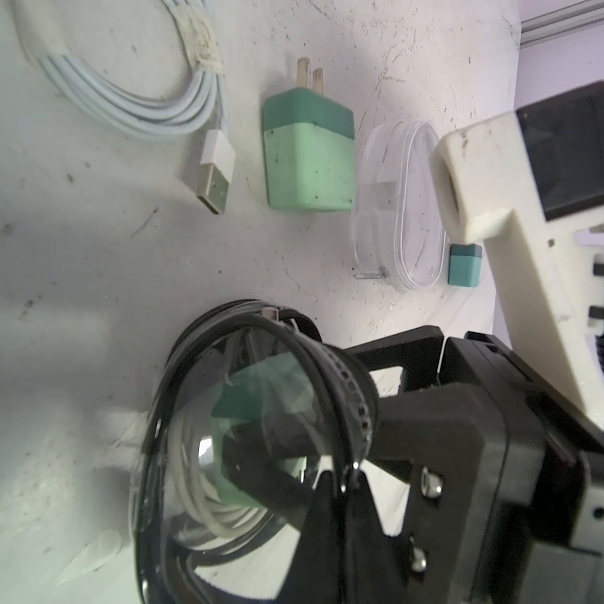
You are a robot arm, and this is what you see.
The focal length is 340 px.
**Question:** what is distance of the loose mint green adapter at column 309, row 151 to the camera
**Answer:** I'd estimate 14.3 centimetres.

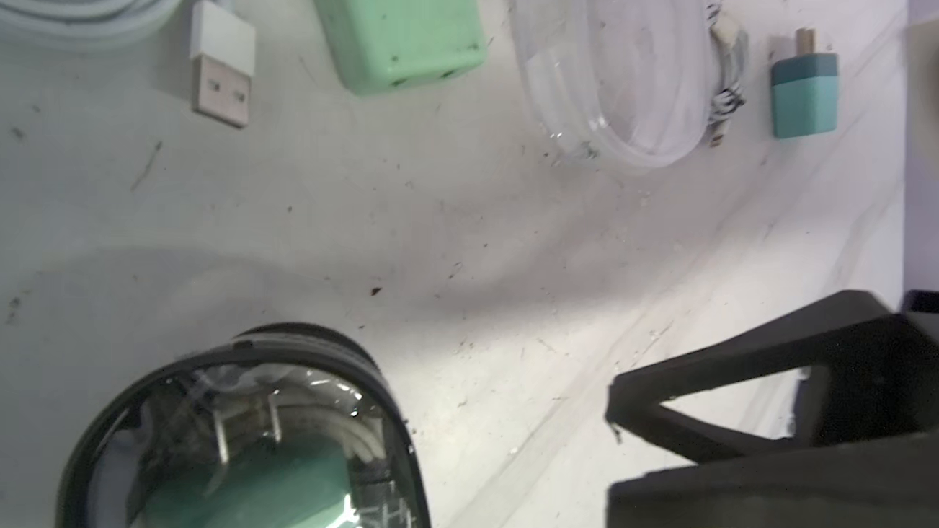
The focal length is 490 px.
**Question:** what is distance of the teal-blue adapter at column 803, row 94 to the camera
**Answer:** I'd estimate 30.4 centimetres.

